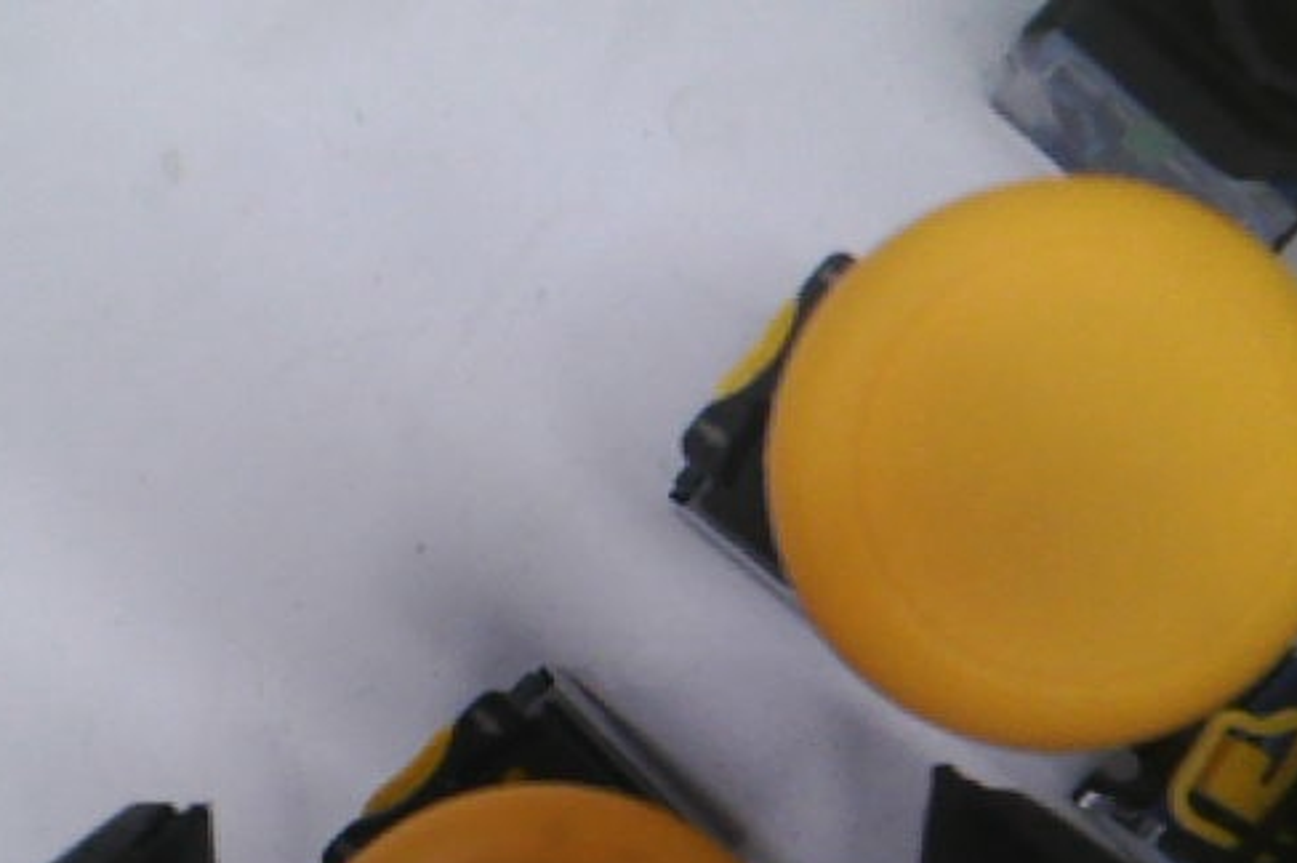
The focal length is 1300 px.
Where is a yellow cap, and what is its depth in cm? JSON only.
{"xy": [1069, 427], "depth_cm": 8.6}
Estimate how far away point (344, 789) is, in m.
0.165
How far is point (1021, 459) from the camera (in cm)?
8.6
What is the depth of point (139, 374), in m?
0.165
